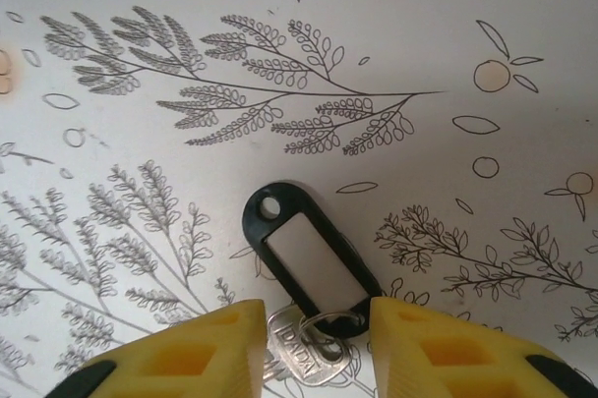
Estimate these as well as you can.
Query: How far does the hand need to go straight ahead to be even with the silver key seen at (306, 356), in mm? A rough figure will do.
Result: 10 mm
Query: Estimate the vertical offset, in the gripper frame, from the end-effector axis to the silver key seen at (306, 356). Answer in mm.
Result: 27 mm down
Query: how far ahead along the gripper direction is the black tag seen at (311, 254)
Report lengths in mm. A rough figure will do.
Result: 18 mm
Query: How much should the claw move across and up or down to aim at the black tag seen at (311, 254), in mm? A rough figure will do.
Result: 2 mm to the left, 5 mm up
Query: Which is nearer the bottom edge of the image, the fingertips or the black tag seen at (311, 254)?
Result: the fingertips
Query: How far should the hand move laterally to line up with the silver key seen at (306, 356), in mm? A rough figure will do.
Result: 3 mm to the left
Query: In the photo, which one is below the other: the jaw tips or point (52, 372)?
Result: point (52, 372)
